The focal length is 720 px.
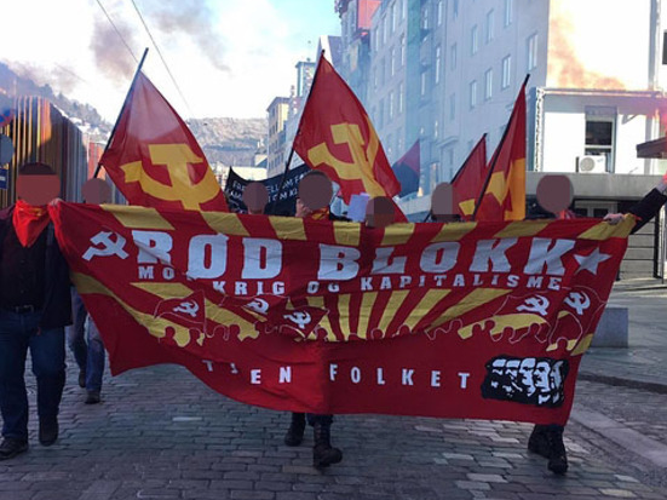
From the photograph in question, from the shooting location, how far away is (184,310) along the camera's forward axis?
470 cm

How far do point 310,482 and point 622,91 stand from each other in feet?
91.0

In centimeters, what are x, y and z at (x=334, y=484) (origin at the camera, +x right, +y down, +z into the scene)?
(1, 137, 421)

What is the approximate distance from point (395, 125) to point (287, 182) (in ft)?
143

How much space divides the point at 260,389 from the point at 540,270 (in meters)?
1.97

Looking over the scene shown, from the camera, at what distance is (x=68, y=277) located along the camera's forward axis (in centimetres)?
470

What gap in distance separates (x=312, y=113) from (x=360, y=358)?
336cm

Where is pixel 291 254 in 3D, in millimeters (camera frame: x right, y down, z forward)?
(-280, 32, 4757)

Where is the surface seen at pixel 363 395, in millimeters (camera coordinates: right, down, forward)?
(192, 920, 4574)

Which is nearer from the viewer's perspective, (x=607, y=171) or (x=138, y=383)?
(x=138, y=383)

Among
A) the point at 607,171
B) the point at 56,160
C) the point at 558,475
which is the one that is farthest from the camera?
the point at 607,171

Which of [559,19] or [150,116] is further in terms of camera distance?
[559,19]

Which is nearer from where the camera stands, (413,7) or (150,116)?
(150,116)

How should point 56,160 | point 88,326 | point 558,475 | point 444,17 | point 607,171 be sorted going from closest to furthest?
point 558,475 < point 88,326 < point 56,160 < point 607,171 < point 444,17

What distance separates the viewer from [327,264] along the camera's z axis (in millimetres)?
4754

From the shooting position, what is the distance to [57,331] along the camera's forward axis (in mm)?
4715

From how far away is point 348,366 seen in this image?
4.61 meters

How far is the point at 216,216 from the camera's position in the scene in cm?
477

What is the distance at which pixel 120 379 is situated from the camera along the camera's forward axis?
23.5 feet

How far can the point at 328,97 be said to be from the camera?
7353mm

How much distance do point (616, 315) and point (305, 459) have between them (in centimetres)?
640

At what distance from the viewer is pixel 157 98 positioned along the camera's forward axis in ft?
23.6

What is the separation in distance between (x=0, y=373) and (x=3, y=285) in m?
0.57
